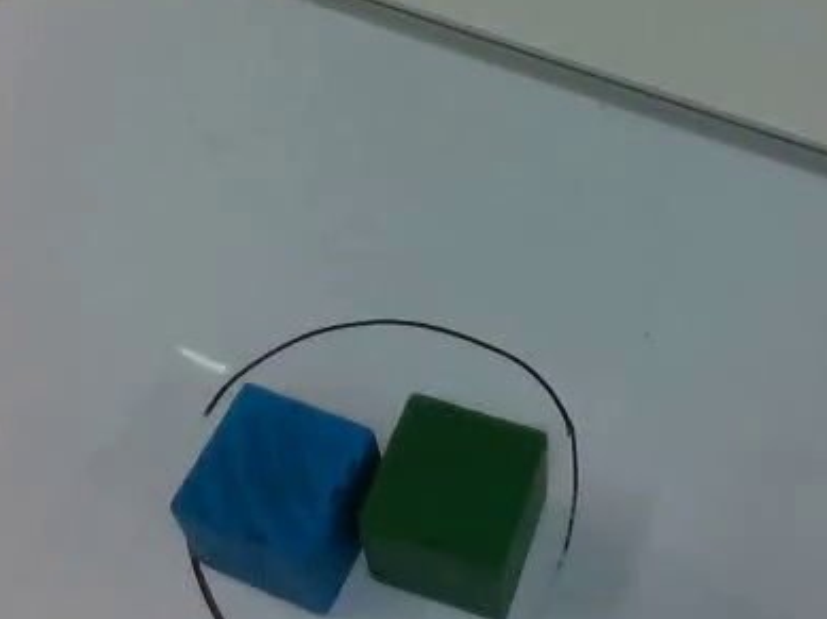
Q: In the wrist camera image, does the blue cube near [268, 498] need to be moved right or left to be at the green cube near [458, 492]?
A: right
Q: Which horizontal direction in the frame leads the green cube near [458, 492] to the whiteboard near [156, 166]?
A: left
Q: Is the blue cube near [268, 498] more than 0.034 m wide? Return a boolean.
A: true
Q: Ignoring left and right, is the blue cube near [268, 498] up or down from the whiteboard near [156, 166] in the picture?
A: down
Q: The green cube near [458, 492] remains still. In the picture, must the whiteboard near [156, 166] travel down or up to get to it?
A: down
